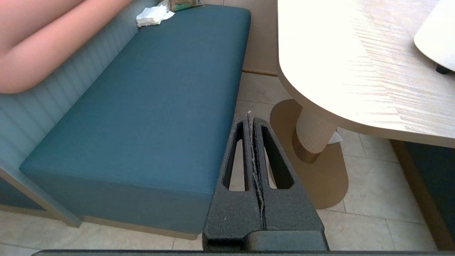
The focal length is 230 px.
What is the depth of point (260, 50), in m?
1.632
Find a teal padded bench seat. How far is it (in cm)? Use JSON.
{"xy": [123, 162], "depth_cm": 61.5}
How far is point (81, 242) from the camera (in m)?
0.928
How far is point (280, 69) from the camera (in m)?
0.413
